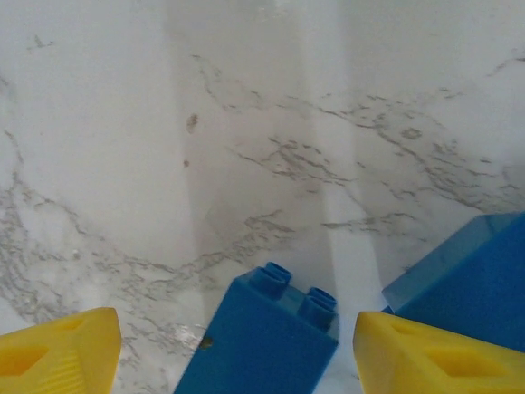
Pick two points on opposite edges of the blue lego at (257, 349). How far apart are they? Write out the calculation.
Actual size ≈ 3.0 cm
Edge pixels: (209, 324), (317, 381)
Apparent size = √((317 - 209)² + (381 - 324)²) = 122 px
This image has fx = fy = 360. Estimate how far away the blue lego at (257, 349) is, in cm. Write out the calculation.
Distance from the camera = focal length · actual size / apparent size = 360 · 3.0 / 122 = 8.9 cm
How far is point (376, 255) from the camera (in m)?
0.116
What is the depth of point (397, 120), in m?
0.118
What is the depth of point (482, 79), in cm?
11.2
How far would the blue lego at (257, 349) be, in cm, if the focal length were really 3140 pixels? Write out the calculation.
Distance from the camera = focal length · actual size / apparent size = 3140 · 3.0 / 122 = 77.2 cm
